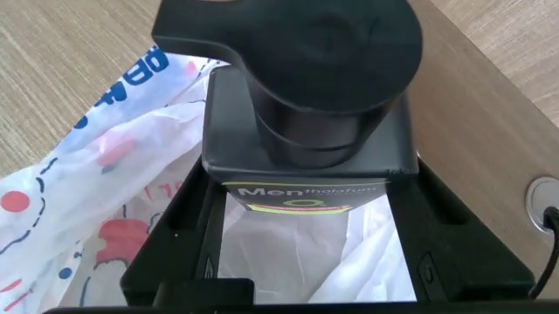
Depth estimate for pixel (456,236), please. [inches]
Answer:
3.0
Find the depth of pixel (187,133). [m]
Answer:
0.225
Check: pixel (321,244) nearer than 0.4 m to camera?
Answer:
yep
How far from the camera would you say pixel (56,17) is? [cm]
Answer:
24.2
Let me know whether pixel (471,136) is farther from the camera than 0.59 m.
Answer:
nope
